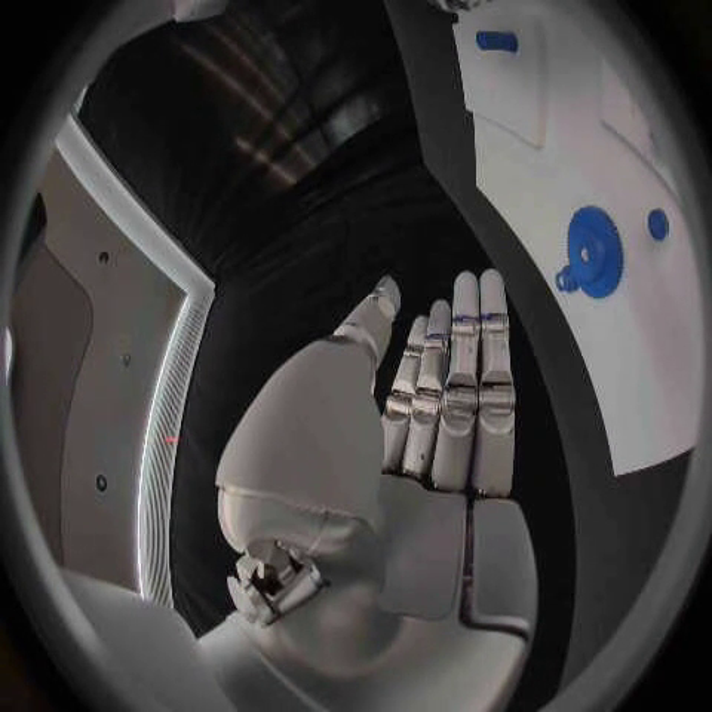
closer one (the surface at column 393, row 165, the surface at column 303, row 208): surface at column 393, row 165
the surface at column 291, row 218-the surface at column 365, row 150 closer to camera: surface at column 365, row 150
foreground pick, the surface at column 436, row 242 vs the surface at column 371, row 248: surface at column 436, row 242
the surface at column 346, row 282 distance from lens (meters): 0.861
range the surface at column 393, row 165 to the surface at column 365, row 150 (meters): 0.177
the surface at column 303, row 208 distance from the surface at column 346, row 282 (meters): 0.643
